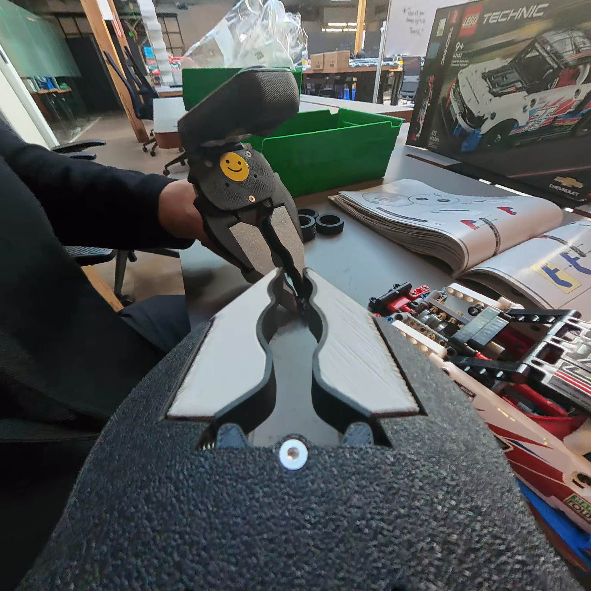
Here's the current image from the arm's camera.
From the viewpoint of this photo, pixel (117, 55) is 3.396 m away.
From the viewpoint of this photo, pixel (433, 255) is 0.295 m away.
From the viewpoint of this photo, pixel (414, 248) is 0.316 m away.
